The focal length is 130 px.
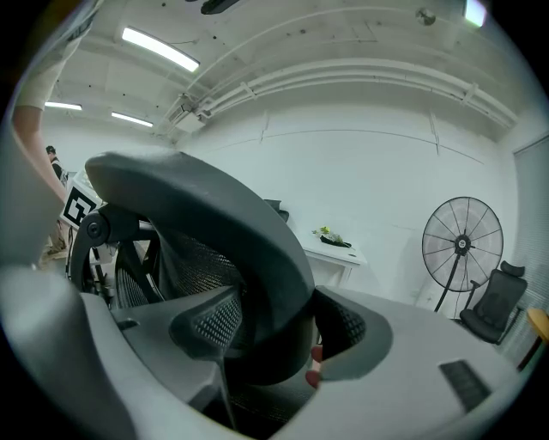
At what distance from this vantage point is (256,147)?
2329 millimetres

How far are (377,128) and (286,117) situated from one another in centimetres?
155.5

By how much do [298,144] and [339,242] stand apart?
5.250ft

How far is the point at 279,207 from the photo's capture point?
185.3 cm

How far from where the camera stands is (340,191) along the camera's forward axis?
161.9 cm

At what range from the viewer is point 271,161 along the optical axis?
2.146m

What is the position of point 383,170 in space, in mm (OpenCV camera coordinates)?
(1414, -622, 1366)

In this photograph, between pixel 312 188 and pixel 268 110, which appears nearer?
pixel 312 188

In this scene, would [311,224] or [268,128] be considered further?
[268,128]

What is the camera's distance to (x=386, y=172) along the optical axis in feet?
4.416

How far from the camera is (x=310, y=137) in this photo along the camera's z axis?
184.4 cm

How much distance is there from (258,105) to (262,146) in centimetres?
124.3

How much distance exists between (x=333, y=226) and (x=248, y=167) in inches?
72.27

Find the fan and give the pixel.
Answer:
(462, 244)

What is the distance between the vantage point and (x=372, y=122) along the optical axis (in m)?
1.407

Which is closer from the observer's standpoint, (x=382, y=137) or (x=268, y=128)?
(x=382, y=137)

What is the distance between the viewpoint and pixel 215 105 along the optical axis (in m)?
2.167

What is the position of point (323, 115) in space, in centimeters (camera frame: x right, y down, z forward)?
(80.8, -169.3, 175.8)
